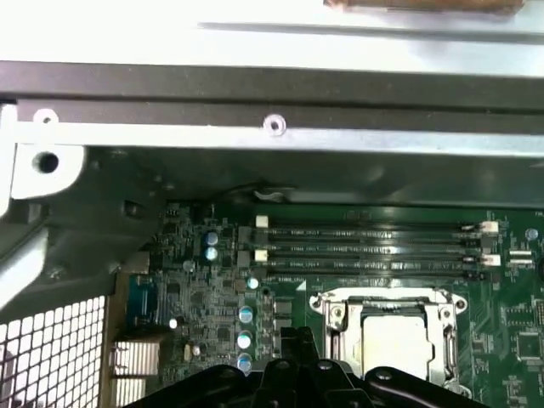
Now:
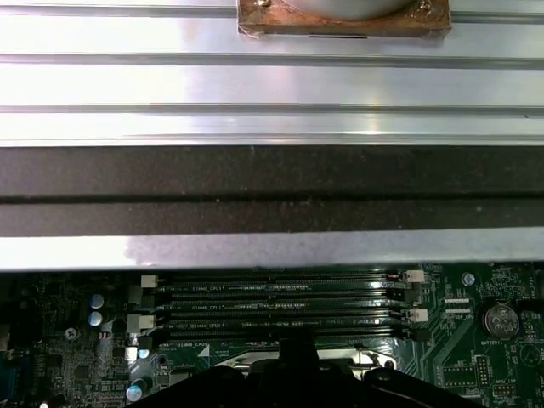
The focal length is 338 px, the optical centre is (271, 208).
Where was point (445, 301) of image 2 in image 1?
[510, 252]
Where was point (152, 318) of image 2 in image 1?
[265, 252]
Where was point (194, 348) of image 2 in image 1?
[293, 282]
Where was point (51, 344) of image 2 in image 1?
[170, 274]
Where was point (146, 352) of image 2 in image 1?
[256, 282]
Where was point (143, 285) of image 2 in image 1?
[257, 224]
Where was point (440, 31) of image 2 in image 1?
[513, 7]
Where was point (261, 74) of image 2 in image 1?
[343, 44]
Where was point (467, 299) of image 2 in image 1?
[530, 252]
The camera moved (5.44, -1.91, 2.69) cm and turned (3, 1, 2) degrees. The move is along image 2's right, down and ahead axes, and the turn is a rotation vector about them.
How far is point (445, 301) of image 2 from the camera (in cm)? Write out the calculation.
Match in image 1: (510, 252)
Lens distortion: small
Without the rotation = (510, 252) rotated by (-3, -1, -2) degrees = (505, 261)
Disparity in x = 505 − 445 = 60 px
Pixels from centre = 505 − 271 = 234 px
Depth = (focal length × move right − pixels from centre × move ahead) ÷ disparity = (338 × 5.44 − 234 × 2.69) ÷ 60 = (1838.72 − 629.46) ÷ 60 = 1209.26 ÷ 60 = 20.2 cm
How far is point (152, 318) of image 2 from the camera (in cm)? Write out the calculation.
Match in image 1: (265, 252)
Lens distortion: small
Without the rotation = (265, 252) rotated by (-3, -1, -2) degrees = (261, 270)
Disparity in x = 261 − 152 = 109 px
Pixels from centre = 261 − 271 = -10 px
Depth = (focal length × move right − pixels from centre × move ahead) ÷ disparity = (338 × 5.44 − (-10) × 2.69) ÷ 109 = (1838.72 − (-26.9)) ÷ 109 = 1865.62 ÷ 109 = 17.1 cm
